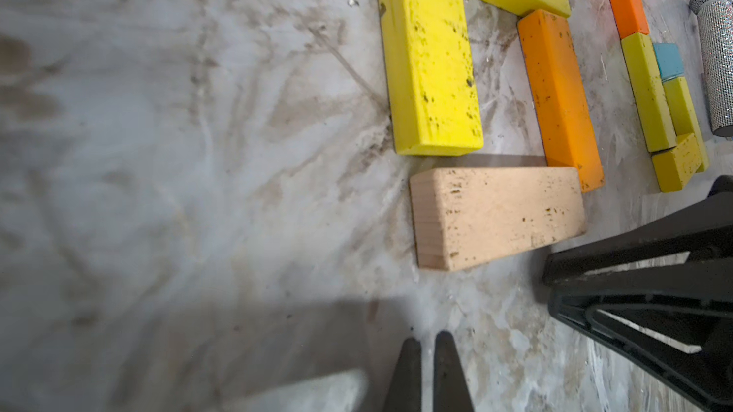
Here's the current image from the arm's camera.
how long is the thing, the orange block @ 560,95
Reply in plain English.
In the real world, the longest dimension of the orange block @ 560,95 is about 7.5 cm.
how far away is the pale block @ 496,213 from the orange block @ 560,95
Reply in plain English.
The Euclidean distance from the orange block @ 560,95 to the pale block @ 496,213 measures 8.1 cm.
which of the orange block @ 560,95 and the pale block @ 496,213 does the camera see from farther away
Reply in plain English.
For the orange block @ 560,95 versus the pale block @ 496,213, the deeper object is the orange block.
